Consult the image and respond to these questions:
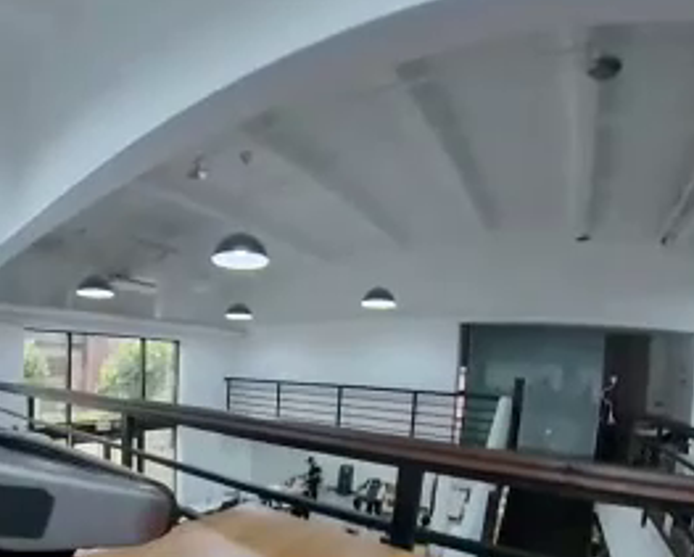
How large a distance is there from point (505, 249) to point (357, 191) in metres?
2.677

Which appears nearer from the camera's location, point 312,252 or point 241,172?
point 241,172

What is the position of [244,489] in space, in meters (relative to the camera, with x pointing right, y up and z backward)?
(-0.325, -0.683, -1.146)

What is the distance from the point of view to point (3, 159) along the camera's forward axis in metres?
2.747

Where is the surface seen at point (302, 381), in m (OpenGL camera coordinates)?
(-0.861, -2.009, -7.744)

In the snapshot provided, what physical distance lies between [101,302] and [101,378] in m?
1.788

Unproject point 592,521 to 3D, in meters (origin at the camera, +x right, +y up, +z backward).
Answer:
(3.497, -2.931, -4.472)

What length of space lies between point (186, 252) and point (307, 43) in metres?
6.500

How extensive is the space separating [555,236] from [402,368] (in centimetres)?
329.0

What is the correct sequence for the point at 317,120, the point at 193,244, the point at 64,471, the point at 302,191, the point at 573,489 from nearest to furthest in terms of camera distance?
the point at 64,471 → the point at 573,489 → the point at 317,120 → the point at 302,191 → the point at 193,244

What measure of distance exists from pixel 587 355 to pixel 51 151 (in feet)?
24.476

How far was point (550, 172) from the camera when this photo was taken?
4.950 m

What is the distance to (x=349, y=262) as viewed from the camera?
7593 mm

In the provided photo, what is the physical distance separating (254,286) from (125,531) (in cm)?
831.1

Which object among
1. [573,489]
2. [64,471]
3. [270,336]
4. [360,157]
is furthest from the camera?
[270,336]

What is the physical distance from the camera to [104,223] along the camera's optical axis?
5.707 m

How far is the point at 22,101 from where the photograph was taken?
289.7cm

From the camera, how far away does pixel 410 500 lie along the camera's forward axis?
0.900 meters

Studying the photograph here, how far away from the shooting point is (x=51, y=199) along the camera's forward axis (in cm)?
217.2

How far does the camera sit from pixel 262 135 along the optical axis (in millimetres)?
4257

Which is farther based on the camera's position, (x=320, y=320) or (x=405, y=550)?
(x=320, y=320)

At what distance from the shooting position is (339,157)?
477.3 cm

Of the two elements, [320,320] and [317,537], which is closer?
[317,537]
